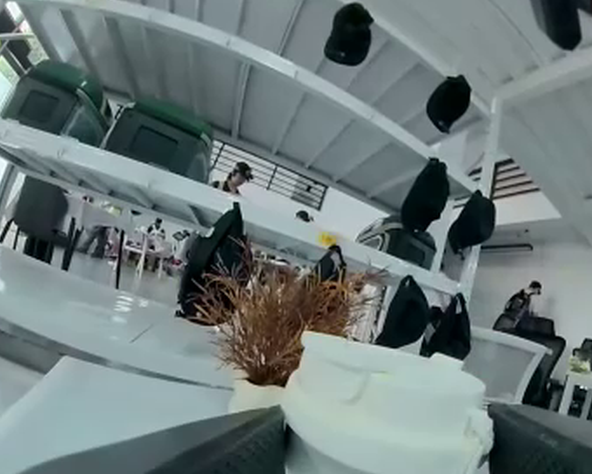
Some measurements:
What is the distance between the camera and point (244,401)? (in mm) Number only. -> 305
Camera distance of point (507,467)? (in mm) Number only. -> 45
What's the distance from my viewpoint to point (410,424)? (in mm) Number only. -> 57
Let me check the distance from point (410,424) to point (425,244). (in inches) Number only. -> 43.1
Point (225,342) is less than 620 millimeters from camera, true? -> yes
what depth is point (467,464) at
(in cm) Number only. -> 5.3
